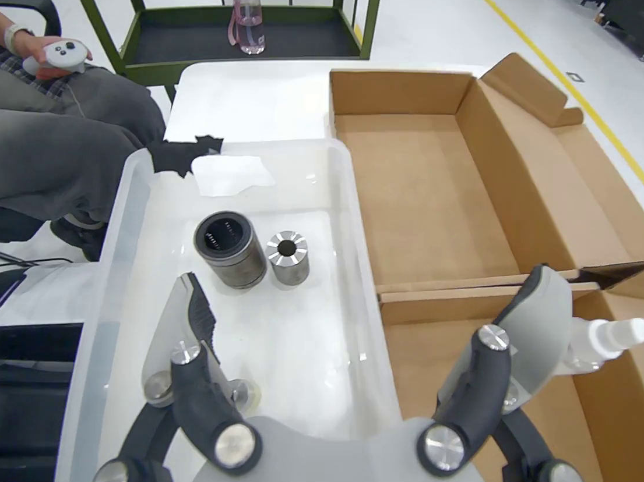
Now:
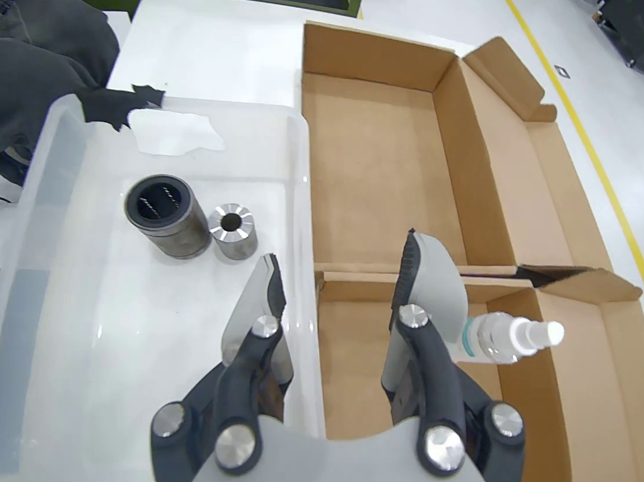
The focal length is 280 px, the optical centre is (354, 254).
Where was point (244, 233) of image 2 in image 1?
[296, 259]
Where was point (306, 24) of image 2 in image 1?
[331, 72]
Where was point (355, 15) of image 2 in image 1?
[368, 58]
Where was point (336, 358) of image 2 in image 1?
[399, 383]
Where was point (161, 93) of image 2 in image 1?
[220, 140]
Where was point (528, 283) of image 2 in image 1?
[595, 285]
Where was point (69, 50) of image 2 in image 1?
[121, 123]
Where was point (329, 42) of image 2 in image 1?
[354, 84]
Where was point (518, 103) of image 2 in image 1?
[542, 112]
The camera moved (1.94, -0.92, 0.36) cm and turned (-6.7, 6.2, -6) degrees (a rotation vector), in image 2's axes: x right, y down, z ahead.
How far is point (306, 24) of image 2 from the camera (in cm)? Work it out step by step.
Same point in image 1: (331, 72)
Lens distortion: too large to triangulate
Depth ~ 33.4 cm
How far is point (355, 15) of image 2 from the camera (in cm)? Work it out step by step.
Same point in image 1: (368, 58)
Lens distortion: too large to triangulate
Depth ~ 70.8 cm
